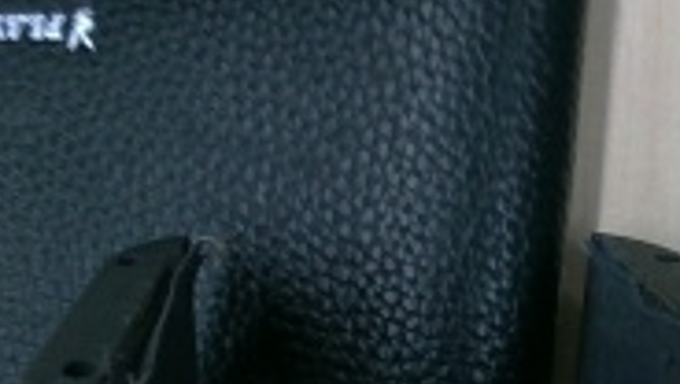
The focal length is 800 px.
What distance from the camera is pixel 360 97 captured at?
0.12 m

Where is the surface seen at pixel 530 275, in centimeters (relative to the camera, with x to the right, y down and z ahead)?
(2.5, 1.1, 10.3)

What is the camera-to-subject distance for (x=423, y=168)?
11.3cm

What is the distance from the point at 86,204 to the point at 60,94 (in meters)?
0.02

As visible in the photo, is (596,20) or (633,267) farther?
(596,20)

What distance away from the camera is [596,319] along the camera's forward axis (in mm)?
90

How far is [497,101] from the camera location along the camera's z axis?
0.11m

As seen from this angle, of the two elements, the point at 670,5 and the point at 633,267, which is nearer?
the point at 633,267

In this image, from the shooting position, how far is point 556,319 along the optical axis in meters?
0.10

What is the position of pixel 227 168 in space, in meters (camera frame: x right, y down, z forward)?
(-0.017, -0.004, 0.122)

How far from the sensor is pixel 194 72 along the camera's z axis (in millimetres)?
126

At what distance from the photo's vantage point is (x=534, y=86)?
111 millimetres

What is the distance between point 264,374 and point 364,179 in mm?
32

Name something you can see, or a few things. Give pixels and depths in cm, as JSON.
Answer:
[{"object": "black wallet", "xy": [238, 252], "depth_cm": 12.0}]

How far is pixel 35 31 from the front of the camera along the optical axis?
0.14 m

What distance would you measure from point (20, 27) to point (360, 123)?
6.3 cm

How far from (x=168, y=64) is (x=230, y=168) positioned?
0.067 feet
